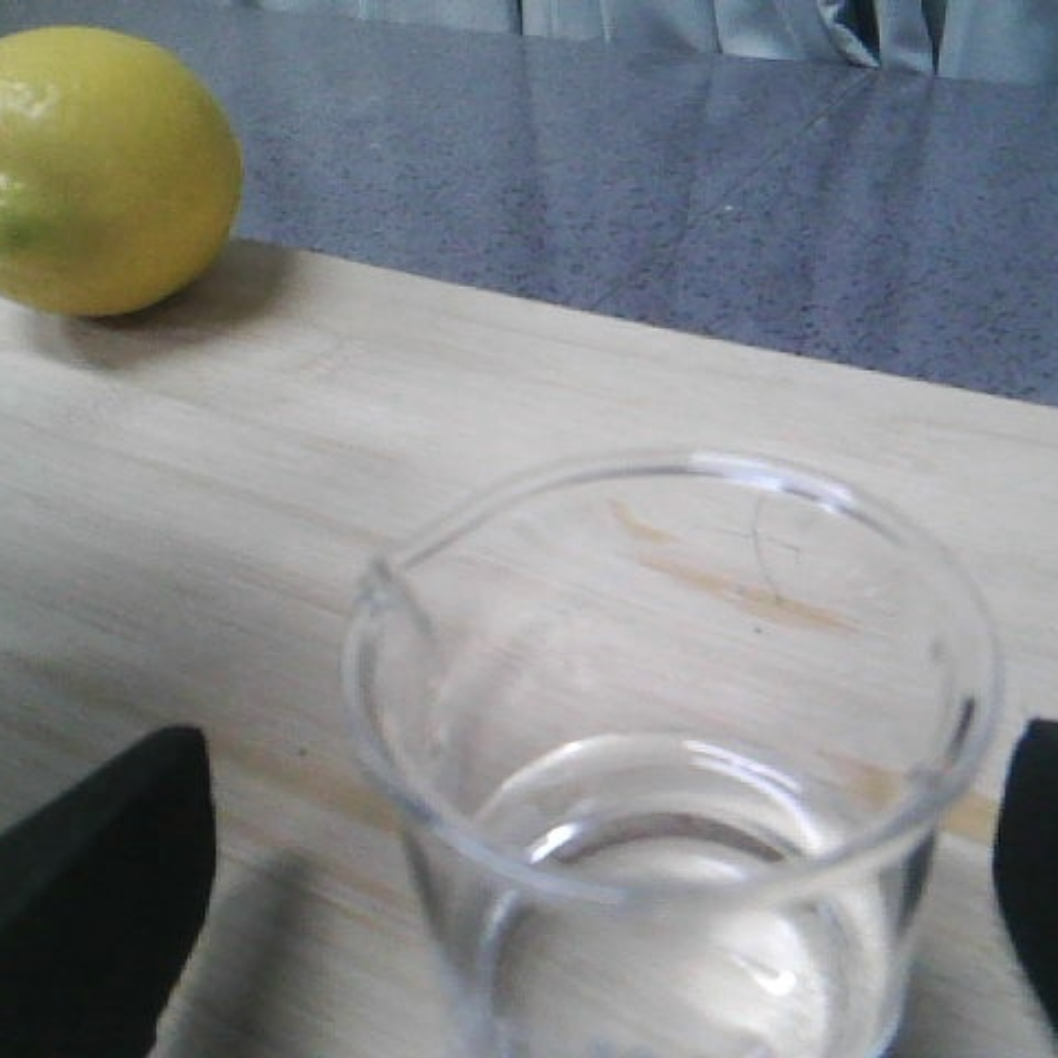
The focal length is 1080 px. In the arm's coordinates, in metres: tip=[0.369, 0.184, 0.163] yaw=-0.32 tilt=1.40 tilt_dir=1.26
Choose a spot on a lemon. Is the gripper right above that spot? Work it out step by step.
Lemon: pixel (78, 166)
Spot straight below the gripper: (641, 909)
Error right in the picture ≈ -0.112 m
Error up in the picture ≈ 0.155 m
Picture right, in the arm's axes = (cos(yaw), sin(yaw)) = (cos(-0.32), sin(-0.32)) = (0.949, -0.315)
Picture up, in the arm's axes = (-sin(yaw), cos(yaw)) = (0.315, 0.949)
Move = error right · picture right + error up · picture up = -0.112 · (0.949, -0.315) + 0.155 · (0.315, 0.949) = (-0.057, 0.182) m
New position = tip + move = (0.369, 0.184) + (-0.057, 0.182) = (0.312, 0.366) m
Distance to move = √((-0.057)² + 0.182²) = 0.191 m
Lined up (within 0.02 m)? 0.191 ≥ 0.02, so no
